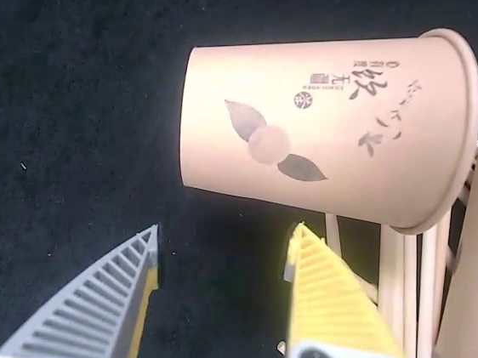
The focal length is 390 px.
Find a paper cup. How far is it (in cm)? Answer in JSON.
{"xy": [353, 128], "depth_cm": 11.4}
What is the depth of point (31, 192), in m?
0.176
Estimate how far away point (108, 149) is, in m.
0.179
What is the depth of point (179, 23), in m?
0.184
